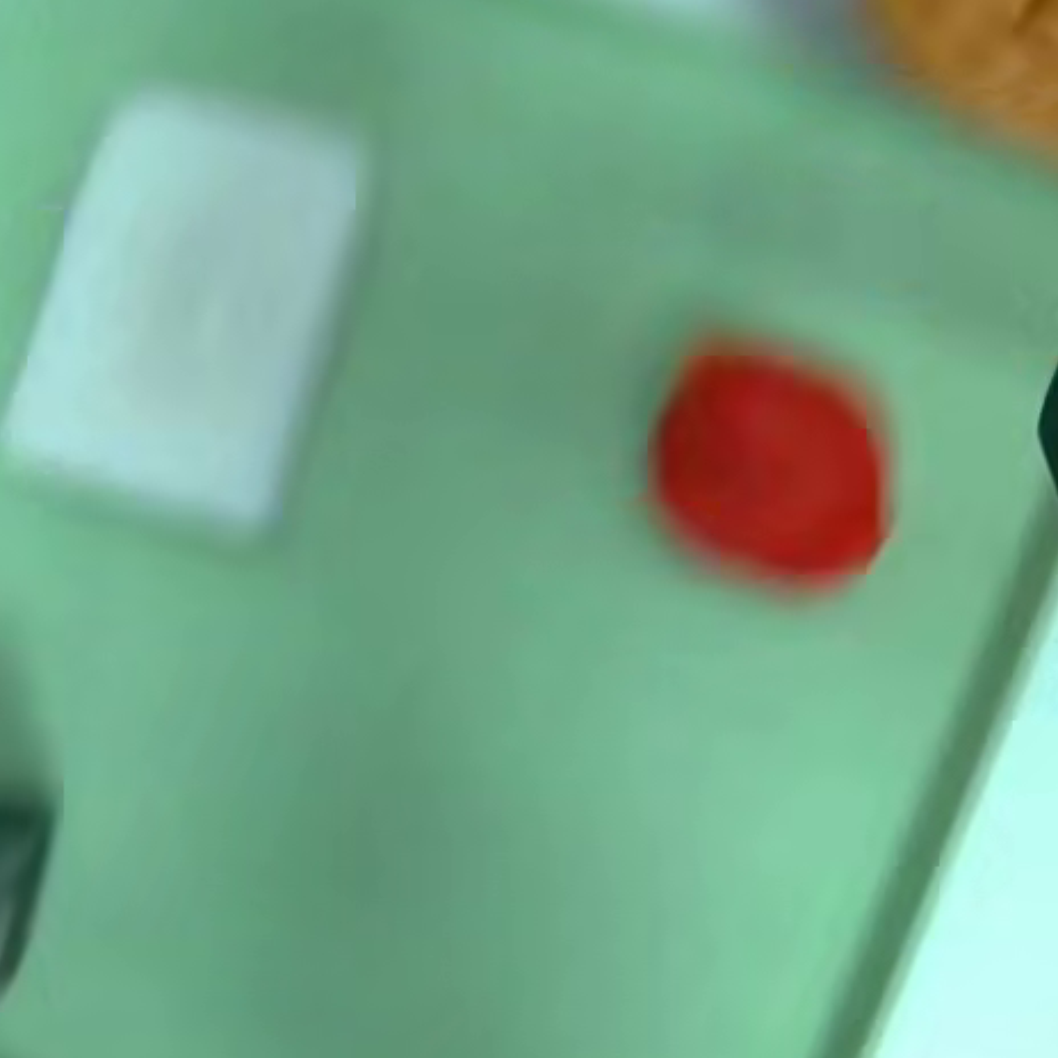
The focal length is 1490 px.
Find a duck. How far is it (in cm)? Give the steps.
Pixel: (767, 464)
Edge pixels: (657, 422), (889, 511)
Apparent size = sqrt((889 - 657)**2 + (511 - 422)**2) = 248 px
Real size ~ 4.8 cm
Distance = focal length * real size / apparent size = 1490 * 4.8 / 248 = 28.8 cm
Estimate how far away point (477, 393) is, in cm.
32.1
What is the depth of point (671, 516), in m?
0.295
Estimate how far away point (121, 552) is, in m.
0.323
